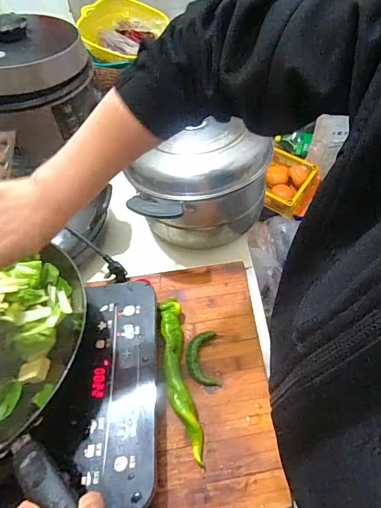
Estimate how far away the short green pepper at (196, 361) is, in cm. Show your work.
Opposite edges: (202, 331), (206, 387)
Real size ≈ 8.5 cm
Apparent size = √((206 − 202)² + (387 − 331)²) = 56 px
Focal length ≈ 380 px
Depth = focal length × real size ÷ apparent size = 380 × 8.5 ÷ 56 = 57.7 cm
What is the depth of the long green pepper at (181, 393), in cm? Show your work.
Opposite edges: (169, 298), (198, 466)
Real size ≈ 25.0 cm
Apparent size = √((198 − 169)² + (466 − 298)²) = 170 px
Depth = focal length × real size ÷ apparent size = 380 × 25.0 ÷ 170 = 55.9 cm
